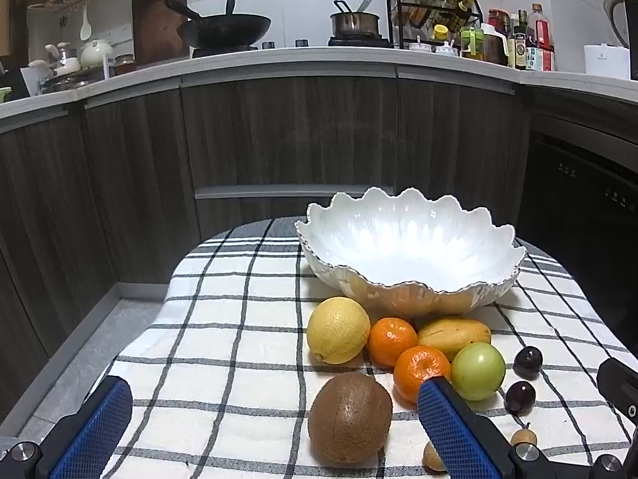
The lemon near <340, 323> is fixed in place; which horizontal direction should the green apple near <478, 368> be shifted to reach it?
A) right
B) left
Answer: B)
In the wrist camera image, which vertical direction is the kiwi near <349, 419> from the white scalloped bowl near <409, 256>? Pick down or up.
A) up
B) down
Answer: B)
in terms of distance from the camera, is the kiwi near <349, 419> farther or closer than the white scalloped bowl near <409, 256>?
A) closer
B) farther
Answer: A)
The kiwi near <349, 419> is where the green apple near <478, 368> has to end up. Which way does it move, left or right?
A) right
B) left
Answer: B)
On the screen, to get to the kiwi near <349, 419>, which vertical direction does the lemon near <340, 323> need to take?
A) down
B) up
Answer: A)
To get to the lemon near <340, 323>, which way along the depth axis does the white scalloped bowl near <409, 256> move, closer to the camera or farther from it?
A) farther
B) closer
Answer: B)
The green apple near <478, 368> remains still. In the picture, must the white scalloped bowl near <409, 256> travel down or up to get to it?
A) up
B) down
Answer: B)
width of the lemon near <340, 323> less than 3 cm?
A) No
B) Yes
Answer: A)
